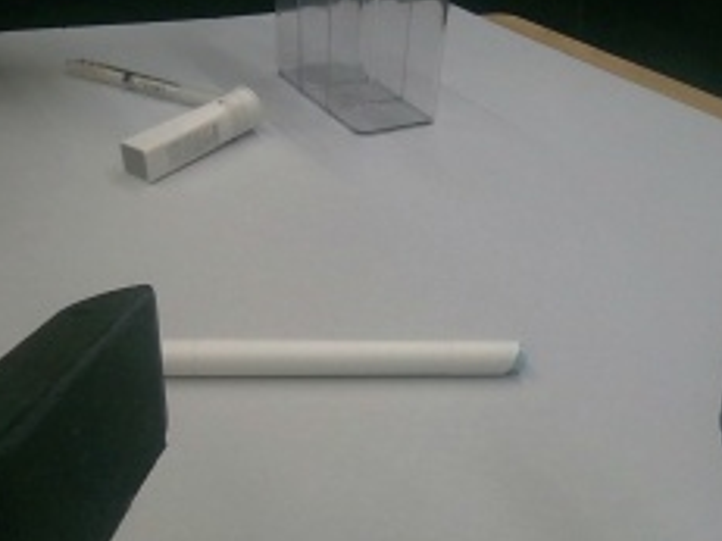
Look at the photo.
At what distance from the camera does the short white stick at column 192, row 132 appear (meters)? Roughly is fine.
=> 0.37 m.
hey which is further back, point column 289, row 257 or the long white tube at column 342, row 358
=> Point column 289, row 257.
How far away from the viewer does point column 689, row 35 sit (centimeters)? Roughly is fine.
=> 161 cm.
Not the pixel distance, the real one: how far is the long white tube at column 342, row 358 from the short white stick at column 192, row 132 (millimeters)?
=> 187 mm.
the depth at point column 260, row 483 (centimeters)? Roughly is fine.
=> 21 cm.
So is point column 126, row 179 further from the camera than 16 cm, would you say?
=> Yes.
